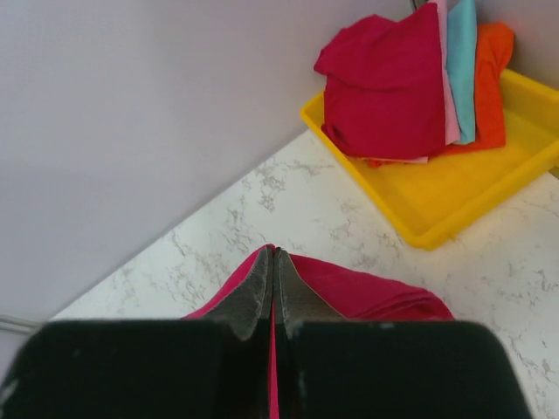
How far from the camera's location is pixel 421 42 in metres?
0.479

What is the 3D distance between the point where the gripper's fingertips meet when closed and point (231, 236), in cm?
54.3

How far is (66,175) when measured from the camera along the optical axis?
0.644 m

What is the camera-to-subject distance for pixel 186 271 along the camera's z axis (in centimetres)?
71.0

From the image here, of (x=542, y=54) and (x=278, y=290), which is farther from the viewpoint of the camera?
(x=542, y=54)

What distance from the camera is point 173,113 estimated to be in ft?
2.024

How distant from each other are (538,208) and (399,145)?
191 mm

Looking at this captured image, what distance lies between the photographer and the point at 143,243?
0.829 metres

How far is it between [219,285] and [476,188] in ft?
1.479

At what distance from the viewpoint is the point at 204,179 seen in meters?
0.742

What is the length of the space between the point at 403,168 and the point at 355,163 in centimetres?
8.6

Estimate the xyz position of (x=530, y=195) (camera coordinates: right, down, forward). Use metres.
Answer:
(0.313, -0.018, 0.418)

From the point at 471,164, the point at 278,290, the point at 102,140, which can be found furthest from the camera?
the point at 102,140

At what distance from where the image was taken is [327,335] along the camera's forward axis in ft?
0.108

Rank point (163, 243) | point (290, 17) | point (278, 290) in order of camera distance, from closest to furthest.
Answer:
1. point (278, 290)
2. point (290, 17)
3. point (163, 243)

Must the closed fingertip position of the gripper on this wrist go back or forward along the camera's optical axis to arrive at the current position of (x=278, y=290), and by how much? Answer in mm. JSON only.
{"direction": "back", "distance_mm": 50}

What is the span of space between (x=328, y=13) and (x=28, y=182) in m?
0.620

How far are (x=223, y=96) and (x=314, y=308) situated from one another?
594 millimetres

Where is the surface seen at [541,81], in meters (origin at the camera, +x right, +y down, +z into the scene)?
(0.344, -0.168, 0.441)

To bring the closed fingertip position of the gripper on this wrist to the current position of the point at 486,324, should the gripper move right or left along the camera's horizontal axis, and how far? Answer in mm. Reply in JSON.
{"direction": "right", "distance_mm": 238}

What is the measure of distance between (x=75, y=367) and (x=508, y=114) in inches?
22.79

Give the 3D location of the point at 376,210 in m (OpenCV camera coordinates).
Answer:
(0.153, 0.001, 0.529)

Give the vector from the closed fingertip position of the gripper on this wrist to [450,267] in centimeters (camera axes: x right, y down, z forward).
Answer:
(22.1, 5.2, 28.2)

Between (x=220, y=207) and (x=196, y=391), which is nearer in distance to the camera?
(x=196, y=391)

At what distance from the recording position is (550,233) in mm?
388

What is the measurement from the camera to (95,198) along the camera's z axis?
2.292 ft

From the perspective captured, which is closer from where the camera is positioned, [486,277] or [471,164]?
[486,277]
